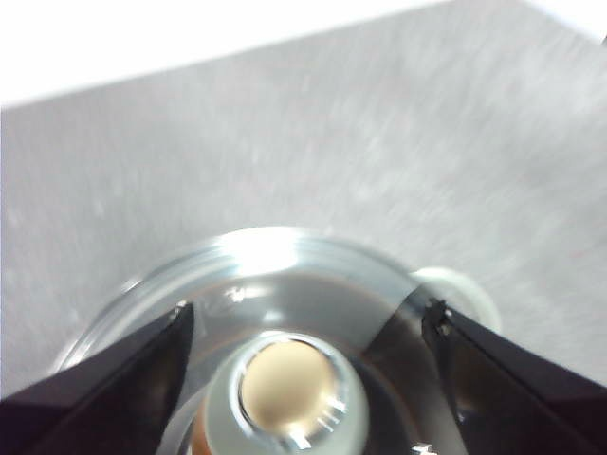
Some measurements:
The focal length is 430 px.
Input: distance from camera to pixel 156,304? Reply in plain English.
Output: Looks like 10.2 inches.
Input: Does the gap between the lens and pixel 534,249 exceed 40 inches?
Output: No
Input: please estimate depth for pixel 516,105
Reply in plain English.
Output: Approximately 24.2 inches.
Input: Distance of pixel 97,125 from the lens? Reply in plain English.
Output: I'd say 20.7 inches.
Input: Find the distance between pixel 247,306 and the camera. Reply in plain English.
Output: Approximately 11.4 inches.
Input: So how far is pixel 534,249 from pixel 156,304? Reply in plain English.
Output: It comes to 15.3 inches.
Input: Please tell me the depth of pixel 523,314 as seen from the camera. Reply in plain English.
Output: That's 16.2 inches.
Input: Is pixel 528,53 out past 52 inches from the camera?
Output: No
